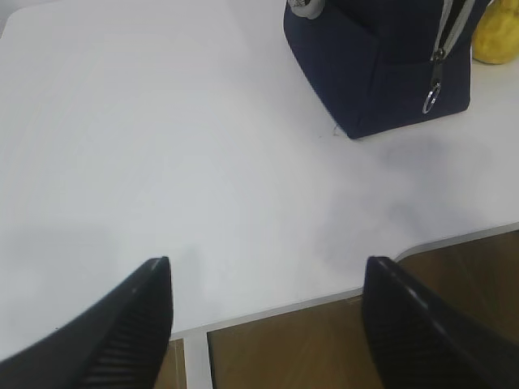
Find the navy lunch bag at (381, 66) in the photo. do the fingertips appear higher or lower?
lower
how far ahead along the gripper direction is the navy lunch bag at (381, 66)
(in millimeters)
260mm
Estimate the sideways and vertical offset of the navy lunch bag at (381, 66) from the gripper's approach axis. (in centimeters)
right: 10.2cm, up: 4.2cm
